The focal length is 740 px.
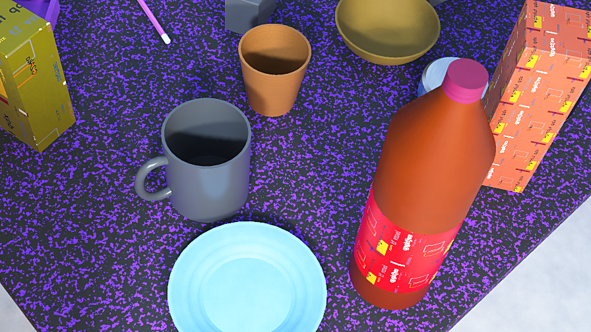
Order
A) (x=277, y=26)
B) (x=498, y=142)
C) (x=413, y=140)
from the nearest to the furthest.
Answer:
(x=413, y=140)
(x=498, y=142)
(x=277, y=26)

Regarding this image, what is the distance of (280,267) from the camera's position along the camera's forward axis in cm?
77.4

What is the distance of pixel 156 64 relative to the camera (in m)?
0.930

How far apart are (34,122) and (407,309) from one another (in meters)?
0.443

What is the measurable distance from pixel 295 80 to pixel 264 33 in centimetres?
7.5

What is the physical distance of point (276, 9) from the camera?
3.293 feet

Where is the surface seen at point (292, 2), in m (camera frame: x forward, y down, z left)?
(1.013, -0.223, 0.004)

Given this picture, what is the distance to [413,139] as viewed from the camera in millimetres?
570

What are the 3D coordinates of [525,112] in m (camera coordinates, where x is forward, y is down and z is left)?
(0.751, -0.054, -0.233)

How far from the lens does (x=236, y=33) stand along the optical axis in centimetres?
97.1

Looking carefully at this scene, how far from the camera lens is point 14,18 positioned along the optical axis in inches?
29.09

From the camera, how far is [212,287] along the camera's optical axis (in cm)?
75.6

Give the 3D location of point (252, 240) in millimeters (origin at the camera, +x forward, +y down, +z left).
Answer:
(782, 78, 46)

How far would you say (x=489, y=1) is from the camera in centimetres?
104.6

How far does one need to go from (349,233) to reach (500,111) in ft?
0.672

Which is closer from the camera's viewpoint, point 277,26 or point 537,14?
point 537,14

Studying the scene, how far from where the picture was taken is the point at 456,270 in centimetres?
79.4

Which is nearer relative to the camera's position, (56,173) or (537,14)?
(537,14)

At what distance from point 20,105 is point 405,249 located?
42.5cm

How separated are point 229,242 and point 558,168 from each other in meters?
0.404

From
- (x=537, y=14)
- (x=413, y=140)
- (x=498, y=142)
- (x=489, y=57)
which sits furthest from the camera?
(x=489, y=57)

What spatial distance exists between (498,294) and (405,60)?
867 mm

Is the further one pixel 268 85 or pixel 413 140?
pixel 268 85
